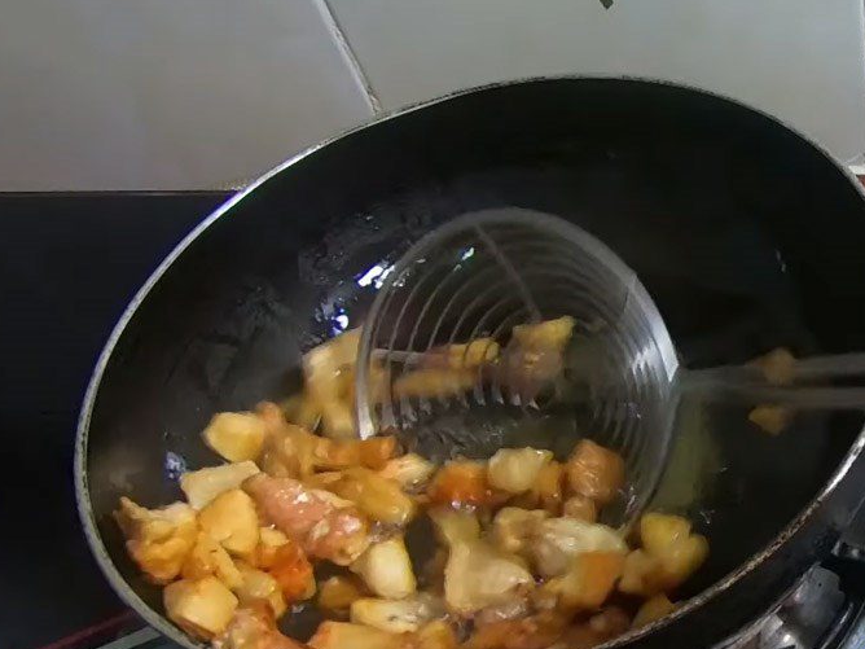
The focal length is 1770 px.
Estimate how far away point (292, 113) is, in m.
0.775
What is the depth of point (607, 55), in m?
0.694
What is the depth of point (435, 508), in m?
0.628
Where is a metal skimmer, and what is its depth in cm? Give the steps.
Pixel: (517, 380)
Edge pixels: (369, 312), (675, 387)
Apparent span = sqrt((675 - 369)^2 + (387 - 312)^2) = 315 px
True span: about 12.0 cm
Depth = focal length * true span / apparent span = 1770 * 12.0 / 315 = 67.4 cm
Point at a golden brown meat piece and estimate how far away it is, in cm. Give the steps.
Pixel: (312, 518)
Edge pixels: (245, 481), (365, 548)
Apparent span = sqrt((365 - 245)^2 + (548 - 481)^2) = 137 px
True span: about 4.8 cm
Depth = focal length * true span / apparent span = 1770 * 4.8 / 137 = 62.0 cm
